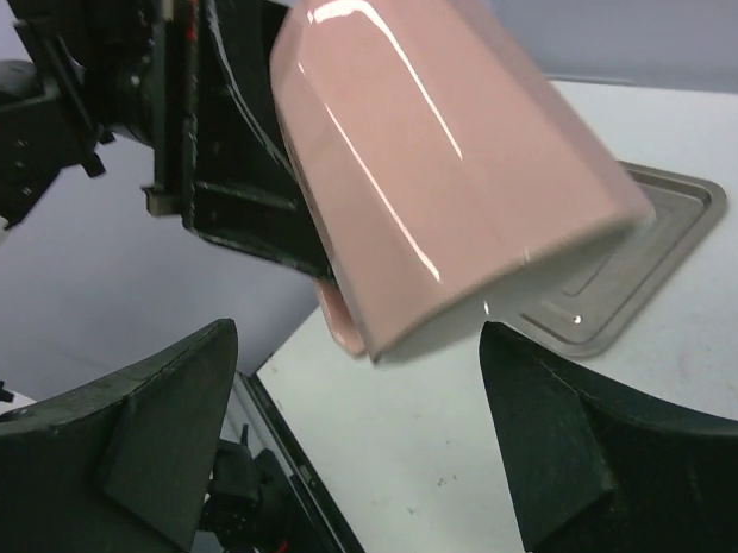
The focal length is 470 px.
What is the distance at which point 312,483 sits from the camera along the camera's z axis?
0.564 metres

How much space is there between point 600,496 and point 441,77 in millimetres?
93

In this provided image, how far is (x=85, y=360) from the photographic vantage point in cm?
65.3

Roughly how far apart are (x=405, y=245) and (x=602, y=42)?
2.442ft

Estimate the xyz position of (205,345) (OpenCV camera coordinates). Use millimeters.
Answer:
(-42, 18, 121)

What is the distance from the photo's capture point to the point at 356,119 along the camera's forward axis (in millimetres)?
119

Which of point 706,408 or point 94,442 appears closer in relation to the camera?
point 94,442

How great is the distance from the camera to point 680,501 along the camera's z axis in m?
0.059

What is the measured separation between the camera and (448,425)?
1.706ft

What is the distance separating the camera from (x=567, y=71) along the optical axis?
778 mm

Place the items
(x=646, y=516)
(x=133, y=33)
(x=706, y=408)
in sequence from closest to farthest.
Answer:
(x=646, y=516), (x=133, y=33), (x=706, y=408)

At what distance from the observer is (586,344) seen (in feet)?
1.575

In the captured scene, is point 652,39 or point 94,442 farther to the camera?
point 652,39

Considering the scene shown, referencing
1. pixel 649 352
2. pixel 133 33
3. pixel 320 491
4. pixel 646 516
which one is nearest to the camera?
pixel 646 516

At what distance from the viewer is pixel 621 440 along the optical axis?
7.1 centimetres

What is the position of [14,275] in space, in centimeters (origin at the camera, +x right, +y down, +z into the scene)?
(-43.2, -0.1, 56.8)

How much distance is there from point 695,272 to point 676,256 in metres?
0.025

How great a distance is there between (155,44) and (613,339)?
46.7 cm

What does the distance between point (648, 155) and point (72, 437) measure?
67.0 centimetres

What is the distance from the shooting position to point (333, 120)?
0.405ft

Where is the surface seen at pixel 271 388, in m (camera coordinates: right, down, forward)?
(-0.146, 0.171, 0.716)

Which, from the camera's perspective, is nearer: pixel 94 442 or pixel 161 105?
pixel 94 442

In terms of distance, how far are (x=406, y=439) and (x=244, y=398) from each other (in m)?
0.306
